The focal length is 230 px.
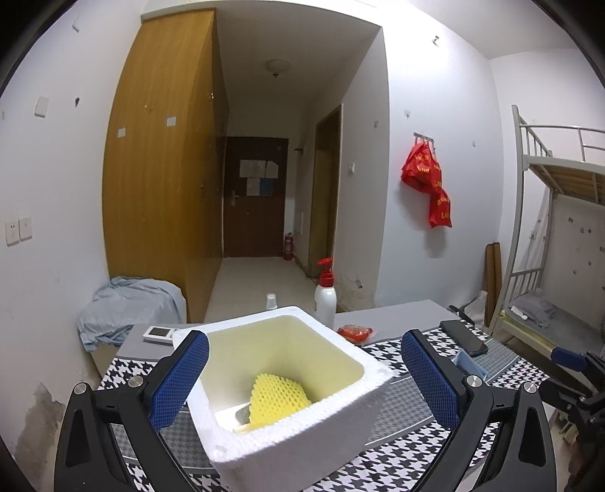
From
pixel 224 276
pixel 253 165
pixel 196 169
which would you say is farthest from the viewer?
pixel 253 165

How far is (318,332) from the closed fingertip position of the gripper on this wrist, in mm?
142

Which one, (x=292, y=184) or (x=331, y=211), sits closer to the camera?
(x=331, y=211)

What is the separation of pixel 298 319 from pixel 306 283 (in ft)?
8.83

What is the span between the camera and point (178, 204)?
1.20 m

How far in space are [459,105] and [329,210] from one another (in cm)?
193.3

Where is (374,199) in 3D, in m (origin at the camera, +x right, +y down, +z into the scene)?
(0.497, -0.456, 1.560)

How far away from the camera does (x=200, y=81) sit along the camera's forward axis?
1.14 meters

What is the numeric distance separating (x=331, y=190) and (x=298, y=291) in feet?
4.02

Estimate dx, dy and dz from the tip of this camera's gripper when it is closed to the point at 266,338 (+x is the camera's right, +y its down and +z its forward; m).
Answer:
(-0.050, 0.064, 0.163)

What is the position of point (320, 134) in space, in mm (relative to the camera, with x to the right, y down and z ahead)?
(197, -1620, 2618)

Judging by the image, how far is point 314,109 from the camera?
2.74 metres

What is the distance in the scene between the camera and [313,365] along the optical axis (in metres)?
0.27

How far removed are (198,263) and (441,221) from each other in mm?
1922

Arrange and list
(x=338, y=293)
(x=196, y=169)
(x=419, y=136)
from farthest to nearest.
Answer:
(x=338, y=293)
(x=196, y=169)
(x=419, y=136)

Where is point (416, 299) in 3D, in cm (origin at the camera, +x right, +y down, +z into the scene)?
(90.5, 28.9, 171.0)

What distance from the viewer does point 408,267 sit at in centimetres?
159.6

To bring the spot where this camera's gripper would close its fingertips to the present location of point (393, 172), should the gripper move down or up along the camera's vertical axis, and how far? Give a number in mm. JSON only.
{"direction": "up", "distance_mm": 632}

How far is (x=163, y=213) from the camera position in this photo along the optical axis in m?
1.19

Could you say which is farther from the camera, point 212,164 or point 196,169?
point 212,164

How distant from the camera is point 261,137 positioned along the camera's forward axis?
3.45 m

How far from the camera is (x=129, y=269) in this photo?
1.21 m

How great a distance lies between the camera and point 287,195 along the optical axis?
3849 mm

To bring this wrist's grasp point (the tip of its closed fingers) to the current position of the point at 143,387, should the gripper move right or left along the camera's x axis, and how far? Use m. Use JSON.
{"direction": "left", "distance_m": 0.057}

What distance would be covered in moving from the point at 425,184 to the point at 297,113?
308.4 centimetres

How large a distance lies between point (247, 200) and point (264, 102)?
1.68 meters
